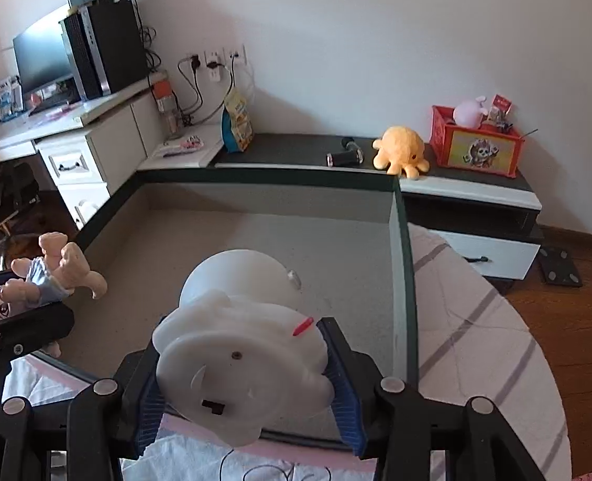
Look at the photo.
From the lens, the spot at pixel (368, 335) is about 8.7 inches away.
The distance from the camera to the spot at pixel (40, 4) comes out to 36.5 inches.
As for the spot at pixel (278, 100) and the spot at pixel (443, 287), the farther away is the spot at pixel (278, 100).
Comparing the spot at pixel (96, 191) and the spot at pixel (239, 190), the more distant object is the spot at pixel (96, 191).
From the lens, the spot at pixel (65, 177) is about 37.3 inches away.
As the crow flies, the spot at pixel (278, 100) to the spot at pixel (239, 190) is 40.0 inches.
As the crow flies, the spot at pixel (40, 4) to the spot at pixel (443, 287) is 79.2 inches.
